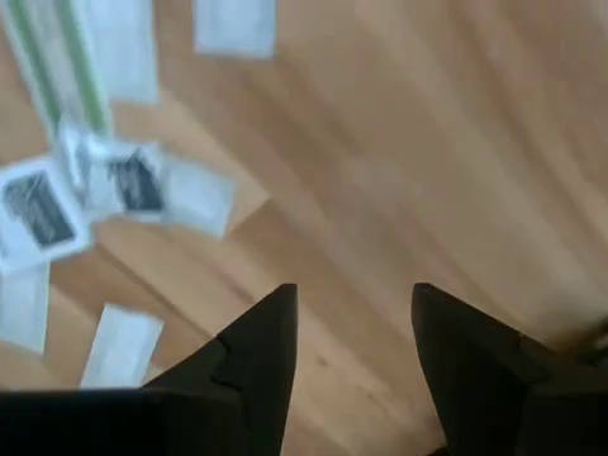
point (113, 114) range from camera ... 20.1cm.
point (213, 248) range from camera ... 24.0cm.
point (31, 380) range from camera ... 28.6cm.
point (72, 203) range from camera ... 22.7cm.
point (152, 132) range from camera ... 20.5cm.
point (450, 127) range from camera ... 20.7cm.
